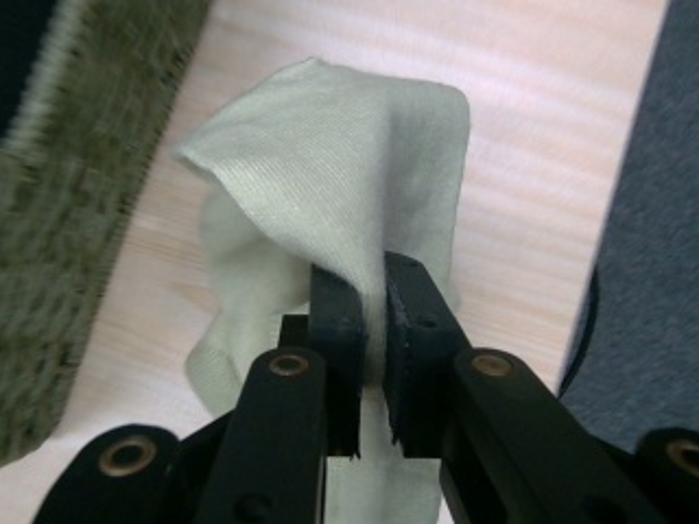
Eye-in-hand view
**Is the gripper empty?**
No, it's holding fabric.

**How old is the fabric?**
I can't tell its age from the photo.

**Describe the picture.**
A black two-fingered gripper is pinching a pale green piece of knit fabric over a light wooden surface, with a green textured textile on the left and a dark blue-grey surface on the right.

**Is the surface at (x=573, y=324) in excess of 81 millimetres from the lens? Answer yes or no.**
Yes.

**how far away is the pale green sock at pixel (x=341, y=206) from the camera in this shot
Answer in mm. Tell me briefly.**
83 millimetres.

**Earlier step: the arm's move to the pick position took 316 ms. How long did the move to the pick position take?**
It took 316 ms.

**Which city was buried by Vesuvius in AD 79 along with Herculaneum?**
Pompeii was buried by the eruption of Vesuvius in AD 79.

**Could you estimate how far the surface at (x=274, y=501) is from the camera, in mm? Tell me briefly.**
The depth is 47 millimetres.

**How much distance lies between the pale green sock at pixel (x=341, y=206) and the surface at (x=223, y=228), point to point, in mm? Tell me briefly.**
97 millimetres or so.

